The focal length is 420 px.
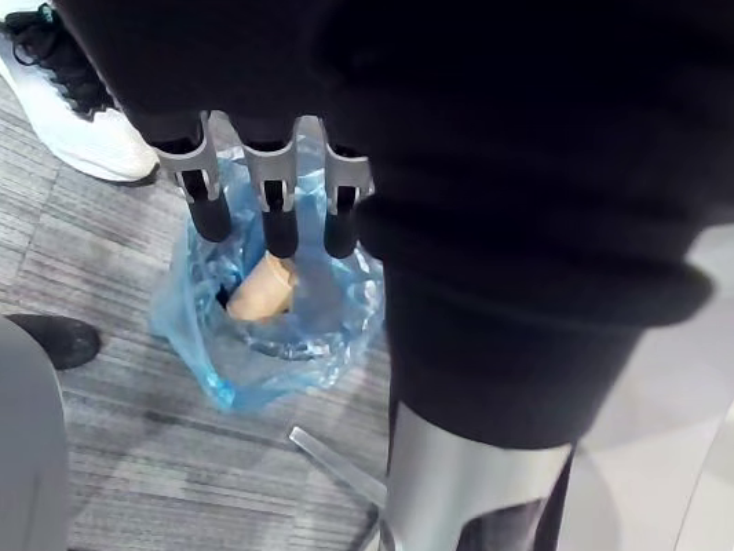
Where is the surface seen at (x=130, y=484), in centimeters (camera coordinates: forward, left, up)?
(52.3, 31.2, -27.5)

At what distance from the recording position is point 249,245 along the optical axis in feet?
1.514

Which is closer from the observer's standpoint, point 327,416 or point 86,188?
point 86,188

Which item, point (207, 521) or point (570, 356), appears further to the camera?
point (207, 521)

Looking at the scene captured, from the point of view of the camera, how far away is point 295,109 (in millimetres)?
77

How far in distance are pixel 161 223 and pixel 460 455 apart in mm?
587

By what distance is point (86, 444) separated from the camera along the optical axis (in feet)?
1.646

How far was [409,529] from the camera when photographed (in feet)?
0.282

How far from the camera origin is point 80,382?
50.5 cm

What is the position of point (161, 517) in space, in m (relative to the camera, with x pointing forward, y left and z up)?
(0.538, 0.280, -0.329)

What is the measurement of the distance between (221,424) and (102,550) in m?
0.202

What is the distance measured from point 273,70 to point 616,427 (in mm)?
1102

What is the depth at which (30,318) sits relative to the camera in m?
0.448

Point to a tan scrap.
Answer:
[259, 291]

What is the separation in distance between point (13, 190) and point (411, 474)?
0.602 m

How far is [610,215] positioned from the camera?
5.8 cm

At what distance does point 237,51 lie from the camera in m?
0.066

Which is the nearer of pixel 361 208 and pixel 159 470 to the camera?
pixel 361 208
